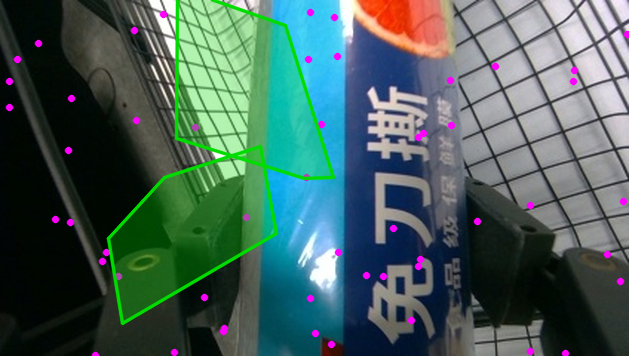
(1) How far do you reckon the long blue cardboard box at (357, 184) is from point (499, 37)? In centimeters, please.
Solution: Around 11.9cm
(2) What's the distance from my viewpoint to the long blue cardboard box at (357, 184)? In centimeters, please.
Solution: Around 6.1cm
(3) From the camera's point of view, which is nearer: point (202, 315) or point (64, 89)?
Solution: Point (202, 315)
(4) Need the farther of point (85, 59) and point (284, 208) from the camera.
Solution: Point (85, 59)
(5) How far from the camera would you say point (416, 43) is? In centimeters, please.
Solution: Around 6.8cm
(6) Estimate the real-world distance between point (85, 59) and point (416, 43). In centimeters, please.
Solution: Around 169.8cm
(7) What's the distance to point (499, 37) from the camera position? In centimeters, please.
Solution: Around 13.5cm
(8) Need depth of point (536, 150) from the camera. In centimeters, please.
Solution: Around 13.6cm
